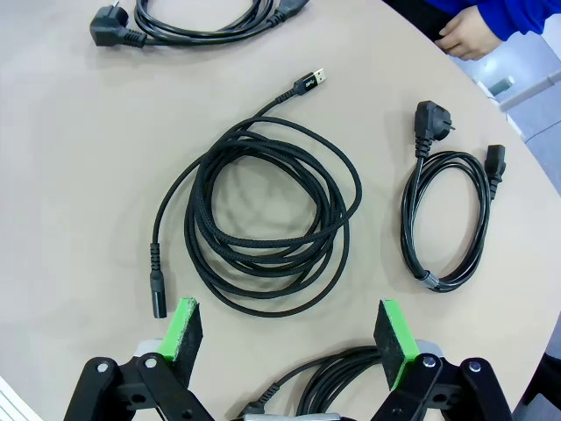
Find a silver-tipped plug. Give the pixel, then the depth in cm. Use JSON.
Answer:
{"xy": [313, 78], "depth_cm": 27.3}

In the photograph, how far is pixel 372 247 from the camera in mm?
272

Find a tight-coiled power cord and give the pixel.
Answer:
(439, 281)

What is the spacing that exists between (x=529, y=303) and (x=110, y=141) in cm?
49.1

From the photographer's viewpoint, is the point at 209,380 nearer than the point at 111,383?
No

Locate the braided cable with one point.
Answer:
(197, 237)

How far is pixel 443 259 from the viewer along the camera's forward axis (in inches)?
11.19

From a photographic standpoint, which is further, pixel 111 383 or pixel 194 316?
pixel 194 316

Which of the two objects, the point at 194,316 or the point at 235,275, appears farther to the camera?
the point at 235,275

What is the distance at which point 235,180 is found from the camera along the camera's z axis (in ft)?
0.84

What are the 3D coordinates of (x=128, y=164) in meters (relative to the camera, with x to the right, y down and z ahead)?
(-0.129, -0.044, 0.243)

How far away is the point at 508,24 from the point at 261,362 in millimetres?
573

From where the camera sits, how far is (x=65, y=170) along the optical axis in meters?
0.23

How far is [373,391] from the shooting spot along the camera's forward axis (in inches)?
10.10

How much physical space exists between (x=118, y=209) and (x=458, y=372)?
0.25m

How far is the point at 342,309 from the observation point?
26.0 centimetres

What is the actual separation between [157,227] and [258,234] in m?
0.08

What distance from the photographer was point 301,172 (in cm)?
25.8

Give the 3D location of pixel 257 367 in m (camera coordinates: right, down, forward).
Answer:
(-0.021, 0.123, 0.242)

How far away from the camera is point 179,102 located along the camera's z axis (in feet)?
0.84
